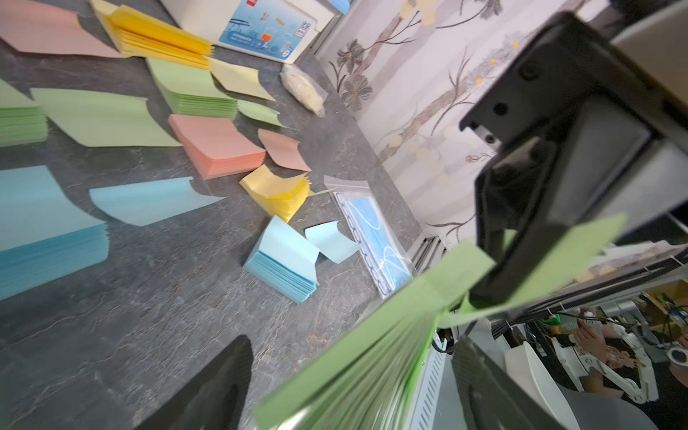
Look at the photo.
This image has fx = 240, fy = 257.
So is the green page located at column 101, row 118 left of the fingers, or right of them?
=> The answer is left.
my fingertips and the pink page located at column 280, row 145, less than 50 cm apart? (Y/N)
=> Y.
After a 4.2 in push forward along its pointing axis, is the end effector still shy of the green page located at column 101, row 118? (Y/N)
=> Y.
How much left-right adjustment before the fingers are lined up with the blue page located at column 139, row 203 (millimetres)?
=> Probably 183 mm to the left.
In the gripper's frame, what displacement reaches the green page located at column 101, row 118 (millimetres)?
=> You'd move 221 mm to the left, 62 mm up and 164 mm forward.
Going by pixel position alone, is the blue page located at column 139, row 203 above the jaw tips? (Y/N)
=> Y.
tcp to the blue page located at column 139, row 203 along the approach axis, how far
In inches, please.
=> Roughly 5.0 in.
